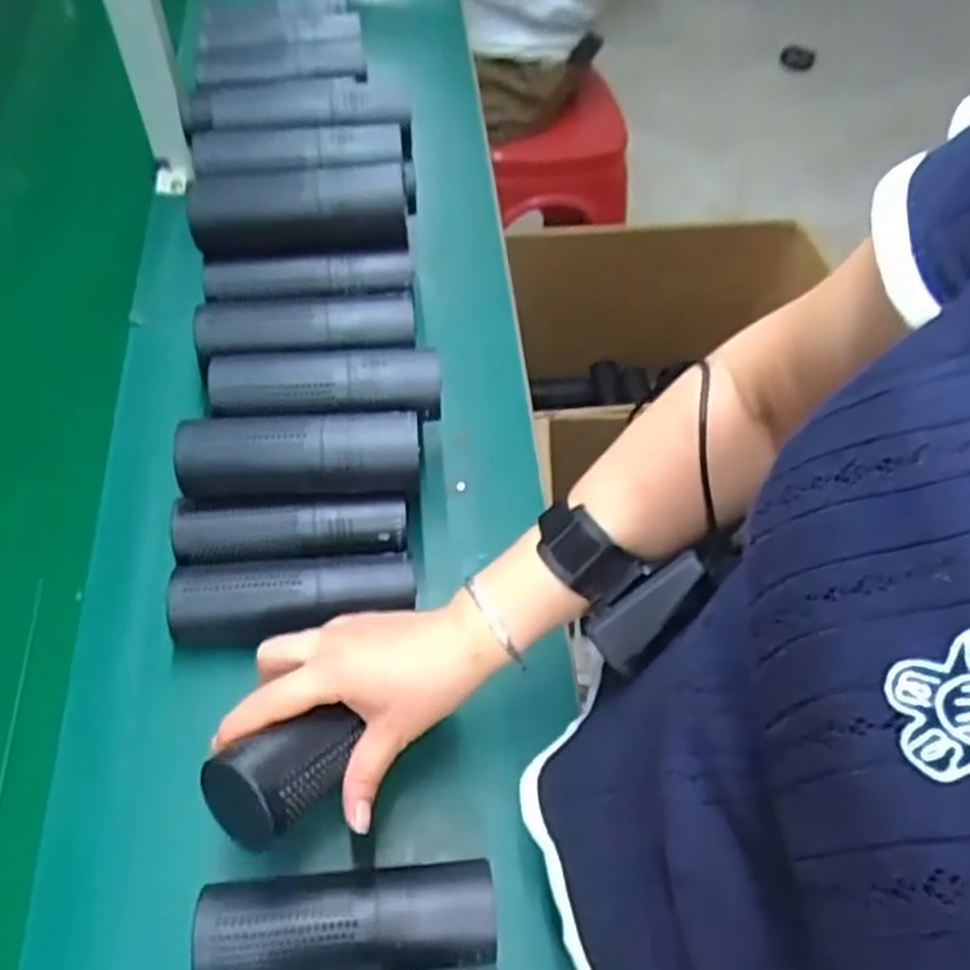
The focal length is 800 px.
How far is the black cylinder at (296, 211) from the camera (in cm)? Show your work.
Opposite edges: (187, 219), (406, 204)
Physical span: about 17.2 cm
Span in pixels = sqrt((406 - 187)^2 + (219 - 204)^2) = 220 px
Distance = focal length * physical span / span in pixels = 800 * 17.2 / 220 = 62.5 cm
